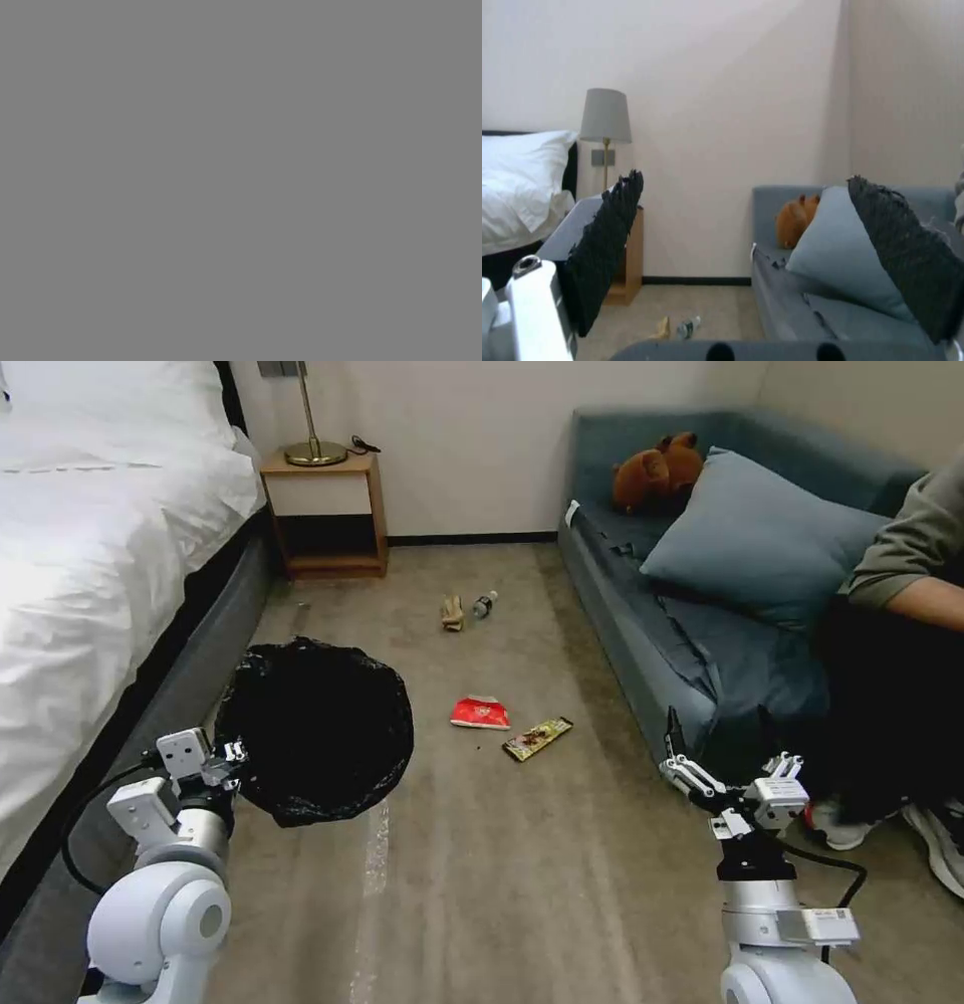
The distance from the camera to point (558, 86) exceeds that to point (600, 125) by 0.33 m.
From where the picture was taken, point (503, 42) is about 1.87 m away.
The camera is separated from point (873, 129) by 1.66 m.
